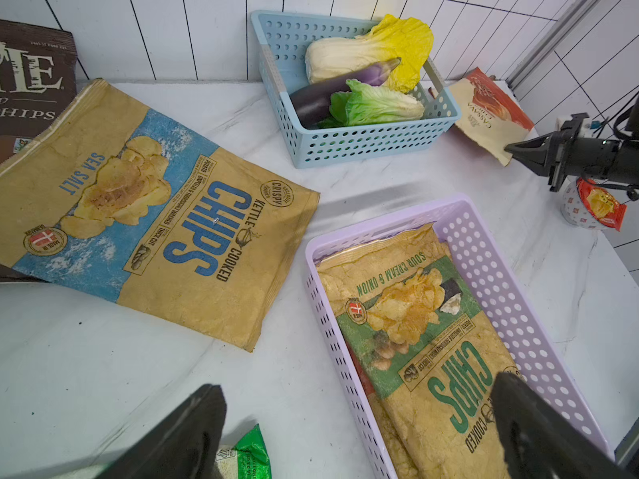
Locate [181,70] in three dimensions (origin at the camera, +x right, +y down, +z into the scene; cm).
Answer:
(-20.1, -23.5, 42.0)

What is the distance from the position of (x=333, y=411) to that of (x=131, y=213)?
0.299 meters

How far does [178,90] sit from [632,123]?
608 millimetres

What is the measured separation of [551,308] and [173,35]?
0.701m

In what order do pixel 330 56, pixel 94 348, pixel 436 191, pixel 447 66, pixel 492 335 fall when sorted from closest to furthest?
pixel 94 348
pixel 492 335
pixel 330 56
pixel 436 191
pixel 447 66

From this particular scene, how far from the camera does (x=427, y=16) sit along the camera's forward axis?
0.466 metres

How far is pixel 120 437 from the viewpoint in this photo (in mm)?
252

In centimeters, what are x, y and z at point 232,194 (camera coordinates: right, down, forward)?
(-10.5, -5.2, 34.3)

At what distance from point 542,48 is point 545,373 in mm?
712

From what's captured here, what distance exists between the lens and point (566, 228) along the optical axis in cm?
52.2

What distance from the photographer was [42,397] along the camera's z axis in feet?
0.823

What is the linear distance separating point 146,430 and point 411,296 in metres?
0.302

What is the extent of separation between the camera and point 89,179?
1.019ft

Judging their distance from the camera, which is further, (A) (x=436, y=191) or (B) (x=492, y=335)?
(A) (x=436, y=191)

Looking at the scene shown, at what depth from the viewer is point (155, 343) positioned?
0.931 feet

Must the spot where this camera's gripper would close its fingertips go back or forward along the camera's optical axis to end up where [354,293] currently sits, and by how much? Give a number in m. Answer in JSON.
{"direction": "forward", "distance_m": 0.222}

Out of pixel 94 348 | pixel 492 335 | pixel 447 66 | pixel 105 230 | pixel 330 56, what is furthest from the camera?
pixel 447 66

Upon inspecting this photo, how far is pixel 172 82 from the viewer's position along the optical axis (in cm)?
42.7

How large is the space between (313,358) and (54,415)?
0.228 m

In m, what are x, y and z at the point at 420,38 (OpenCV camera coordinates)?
(0.158, -0.292, 0.407)

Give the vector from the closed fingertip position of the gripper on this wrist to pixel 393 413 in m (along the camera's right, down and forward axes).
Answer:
(0.065, 0.108, 0.161)

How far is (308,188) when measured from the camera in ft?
1.279

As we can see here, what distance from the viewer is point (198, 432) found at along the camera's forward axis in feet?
0.276

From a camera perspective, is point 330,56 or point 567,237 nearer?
point 330,56

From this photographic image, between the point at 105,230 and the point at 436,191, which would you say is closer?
the point at 105,230

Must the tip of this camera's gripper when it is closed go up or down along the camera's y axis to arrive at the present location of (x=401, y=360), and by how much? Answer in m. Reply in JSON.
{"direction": "down", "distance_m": 0.074}

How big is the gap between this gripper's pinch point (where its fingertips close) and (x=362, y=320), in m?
0.214
